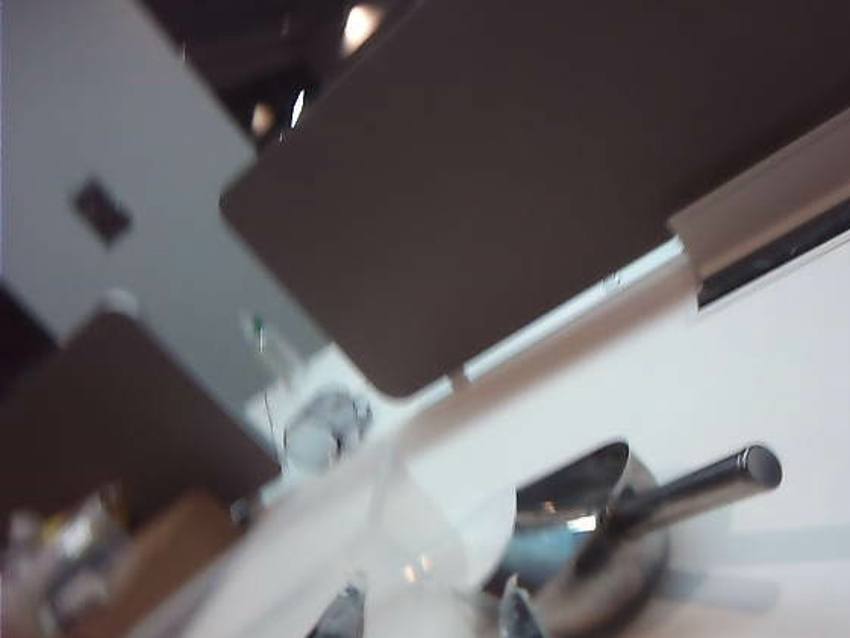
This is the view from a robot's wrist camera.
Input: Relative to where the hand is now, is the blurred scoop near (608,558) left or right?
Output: The blurred scoop near (608,558)? right.
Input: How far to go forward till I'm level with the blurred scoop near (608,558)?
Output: 0.18 meters.
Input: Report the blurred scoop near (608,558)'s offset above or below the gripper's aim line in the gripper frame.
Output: Move the gripper 0.19 meters down.
